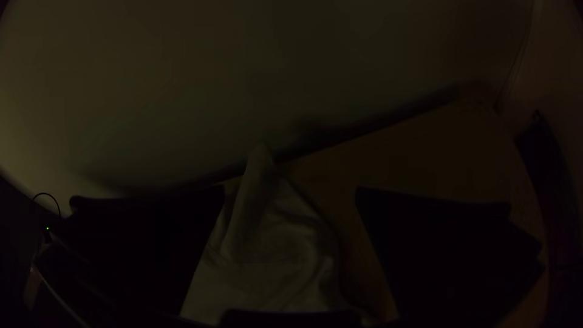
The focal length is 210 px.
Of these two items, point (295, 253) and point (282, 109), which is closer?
point (295, 253)

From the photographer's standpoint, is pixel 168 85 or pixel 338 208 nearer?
pixel 168 85

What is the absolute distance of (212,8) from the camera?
0.495 ft

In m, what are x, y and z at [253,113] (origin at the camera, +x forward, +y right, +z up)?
(0.271, -0.048, 0.033)

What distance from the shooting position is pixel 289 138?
325 millimetres

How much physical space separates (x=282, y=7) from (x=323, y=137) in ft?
0.708

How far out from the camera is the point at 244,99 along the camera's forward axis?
0.248 m

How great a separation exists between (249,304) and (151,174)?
304 millimetres

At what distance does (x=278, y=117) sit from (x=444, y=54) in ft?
0.868

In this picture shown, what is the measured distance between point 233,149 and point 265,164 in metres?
0.080

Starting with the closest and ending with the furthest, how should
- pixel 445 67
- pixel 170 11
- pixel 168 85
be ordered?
pixel 170 11
pixel 168 85
pixel 445 67

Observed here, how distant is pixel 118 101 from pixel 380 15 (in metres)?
0.332

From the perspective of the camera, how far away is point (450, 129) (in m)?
0.228

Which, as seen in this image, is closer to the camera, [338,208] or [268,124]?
[338,208]

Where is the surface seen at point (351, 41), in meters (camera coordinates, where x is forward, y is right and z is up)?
(0.203, 0.066, 0.105)

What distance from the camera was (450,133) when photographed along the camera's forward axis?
227mm

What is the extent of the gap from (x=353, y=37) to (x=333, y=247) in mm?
238

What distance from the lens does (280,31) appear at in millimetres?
184

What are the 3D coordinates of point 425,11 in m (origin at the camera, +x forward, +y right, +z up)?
(0.171, 0.157, 0.148)

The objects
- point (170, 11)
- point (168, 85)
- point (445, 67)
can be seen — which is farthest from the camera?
point (445, 67)

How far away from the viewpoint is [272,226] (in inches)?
10.27

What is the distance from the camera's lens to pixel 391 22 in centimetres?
18.5

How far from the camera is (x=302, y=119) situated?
29.4cm
